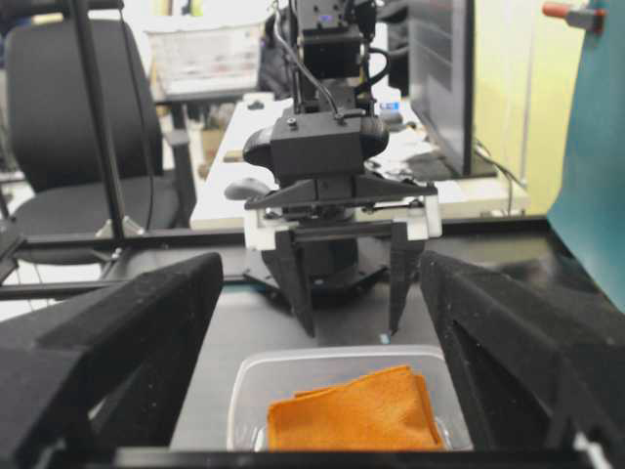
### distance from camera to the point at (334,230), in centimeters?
It's about 47.3 centimeters away.

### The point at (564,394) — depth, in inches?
3.6 inches or so.

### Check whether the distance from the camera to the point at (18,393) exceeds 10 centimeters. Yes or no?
No

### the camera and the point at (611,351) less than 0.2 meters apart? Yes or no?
Yes

